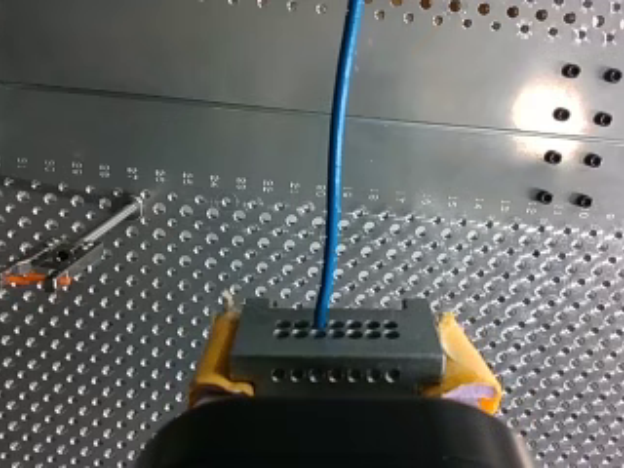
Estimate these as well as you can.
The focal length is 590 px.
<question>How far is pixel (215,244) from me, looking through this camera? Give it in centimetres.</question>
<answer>about 45.4 cm</answer>
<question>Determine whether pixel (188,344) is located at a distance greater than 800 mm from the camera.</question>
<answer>no</answer>
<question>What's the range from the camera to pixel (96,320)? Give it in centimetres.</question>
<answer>about 47.3 cm</answer>
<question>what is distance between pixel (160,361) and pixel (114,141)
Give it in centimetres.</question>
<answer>about 18.0 cm</answer>
